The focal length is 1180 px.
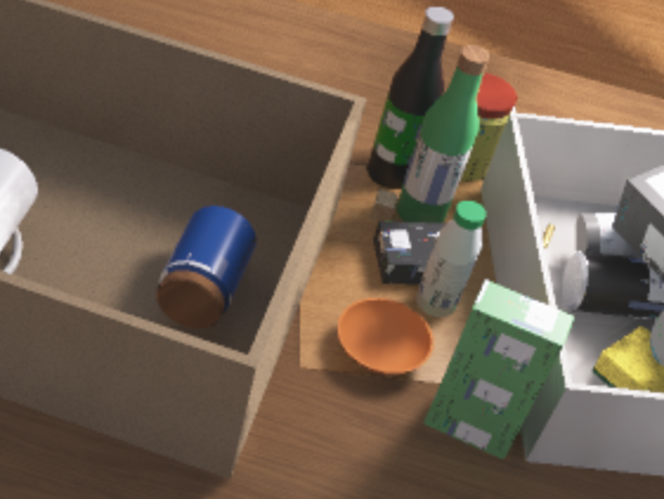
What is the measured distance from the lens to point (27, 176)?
3.960ft

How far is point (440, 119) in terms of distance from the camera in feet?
4.290

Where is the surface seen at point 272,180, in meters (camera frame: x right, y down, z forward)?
(-0.069, -0.080, 1.377)

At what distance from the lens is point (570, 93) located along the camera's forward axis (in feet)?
5.428

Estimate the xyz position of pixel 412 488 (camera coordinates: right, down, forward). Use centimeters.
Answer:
(7.6, 23.0, 115.0)

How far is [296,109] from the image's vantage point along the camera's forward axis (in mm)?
1300

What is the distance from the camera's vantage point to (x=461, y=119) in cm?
130.2

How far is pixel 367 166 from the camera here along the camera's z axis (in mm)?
1461

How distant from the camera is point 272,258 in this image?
4.337 feet

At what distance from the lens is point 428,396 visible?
123.4 cm

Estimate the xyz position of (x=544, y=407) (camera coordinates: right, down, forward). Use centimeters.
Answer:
(20.3, 15.3, 116.5)

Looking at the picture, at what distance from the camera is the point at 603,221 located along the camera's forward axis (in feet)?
4.462
